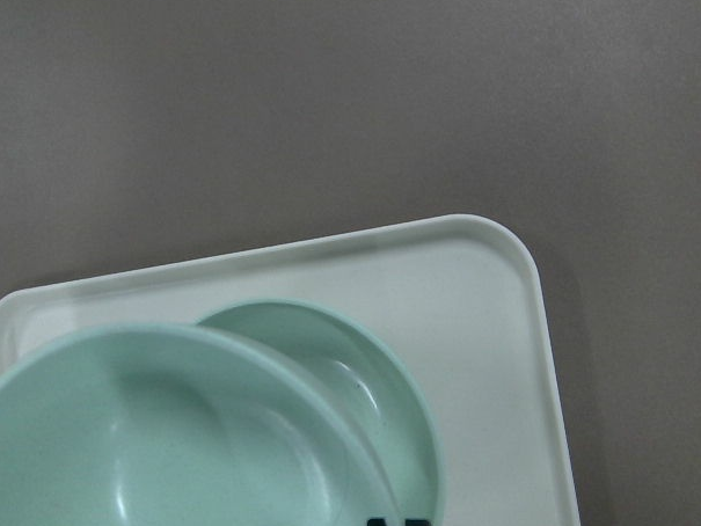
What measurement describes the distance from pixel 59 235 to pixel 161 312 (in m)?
0.08

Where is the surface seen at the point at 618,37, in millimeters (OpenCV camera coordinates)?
(119, -101, 237)

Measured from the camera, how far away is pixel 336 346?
254 millimetres

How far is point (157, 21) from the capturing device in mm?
297

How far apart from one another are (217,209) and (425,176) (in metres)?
0.11

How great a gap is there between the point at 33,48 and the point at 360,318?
25.5 cm

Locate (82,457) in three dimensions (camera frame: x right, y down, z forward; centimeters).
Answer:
(-9.9, 7.2, 19.9)

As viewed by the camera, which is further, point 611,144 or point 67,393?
point 611,144

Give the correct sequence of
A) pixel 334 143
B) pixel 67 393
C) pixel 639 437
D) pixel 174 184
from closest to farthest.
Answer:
pixel 67 393, pixel 639 437, pixel 334 143, pixel 174 184

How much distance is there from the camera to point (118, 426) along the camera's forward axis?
20.3 centimetres

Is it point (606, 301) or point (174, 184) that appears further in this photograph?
point (174, 184)

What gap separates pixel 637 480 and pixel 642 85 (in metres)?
0.17

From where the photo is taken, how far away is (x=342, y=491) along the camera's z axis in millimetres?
197

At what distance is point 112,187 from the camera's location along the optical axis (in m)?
0.30

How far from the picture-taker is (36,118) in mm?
316

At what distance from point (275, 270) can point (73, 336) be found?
10.4 cm

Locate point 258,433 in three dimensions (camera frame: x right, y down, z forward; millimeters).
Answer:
(-35, 65, 204)

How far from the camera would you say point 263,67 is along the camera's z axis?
0.28 m

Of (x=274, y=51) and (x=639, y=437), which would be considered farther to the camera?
(x=274, y=51)

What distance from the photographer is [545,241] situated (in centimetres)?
24.3

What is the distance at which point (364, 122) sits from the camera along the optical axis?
26.6cm

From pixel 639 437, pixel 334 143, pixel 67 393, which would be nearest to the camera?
pixel 67 393

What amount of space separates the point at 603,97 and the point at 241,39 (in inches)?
7.17
